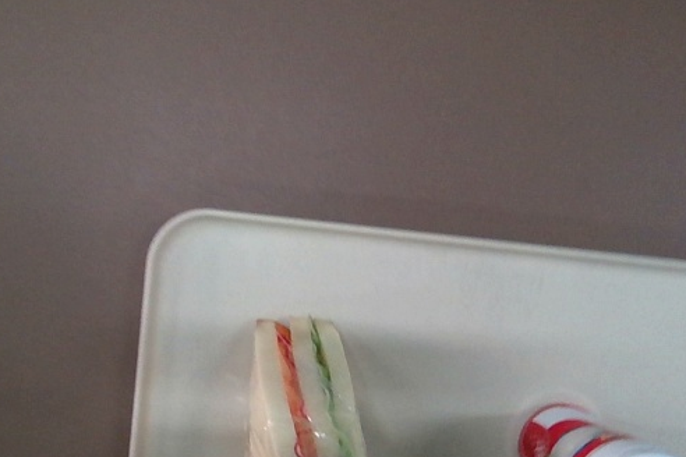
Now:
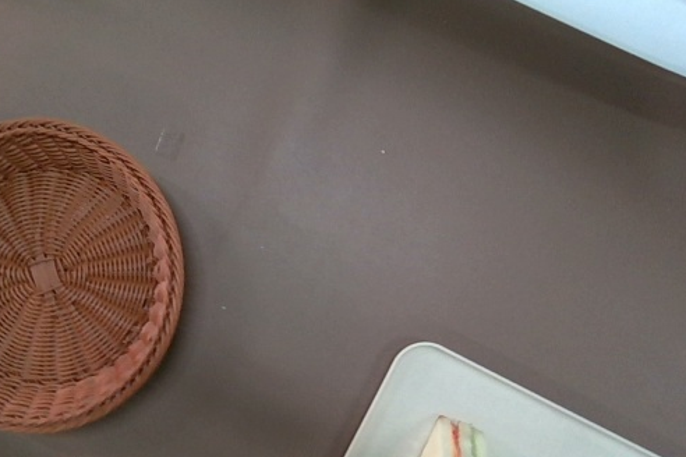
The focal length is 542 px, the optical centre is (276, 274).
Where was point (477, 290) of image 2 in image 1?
[244, 100]
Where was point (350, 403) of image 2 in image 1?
[116, 353]
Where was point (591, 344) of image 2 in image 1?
[452, 119]
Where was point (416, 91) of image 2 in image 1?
out of view
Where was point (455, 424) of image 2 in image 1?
[282, 324]
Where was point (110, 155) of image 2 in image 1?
out of view
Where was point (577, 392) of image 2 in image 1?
[456, 202]
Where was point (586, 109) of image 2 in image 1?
out of view
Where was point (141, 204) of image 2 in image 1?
out of view
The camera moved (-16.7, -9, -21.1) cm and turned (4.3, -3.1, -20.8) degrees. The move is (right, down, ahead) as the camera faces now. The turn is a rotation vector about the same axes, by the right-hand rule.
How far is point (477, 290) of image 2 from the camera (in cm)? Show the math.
Same point in image 1: (244, 100)
Lens distortion: small
With the camera's turn undone = (244, 100) rotated by (-4.3, 3.1, 20.8) degrees = (328, 148)
Disparity in x = 328 - 477 = -149 px
Pixels from centre = 328 - 276 = 52 px
Depth = (focal length × move right - pixels from centre × move ahead) / disparity = (542 × (-16.7) - 52 × (-21.1)) / (-149) = (-9051.4 - (-1097.2)) / (-149) = -7954.2 / (-149) = 53.4 cm
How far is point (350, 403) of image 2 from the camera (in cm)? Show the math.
Same point in image 1: (116, 353)
Lens distortion: small
With the camera's turn undone = (116, 353) rotated by (-4.3, 3.1, 20.8) degrees = (121, 336)
Disparity in x = 121 - 350 = -229 px
Pixels from centre = 121 - 276 = -155 px
Depth = (focal length × move right - pixels from centre × move ahead) / disparity = (542 × (-16.7) - (-155) × (-21.1)) / (-229) = (-9051.4 - 3270.5) / (-229) = -12321.9 / (-229) = 53.8 cm
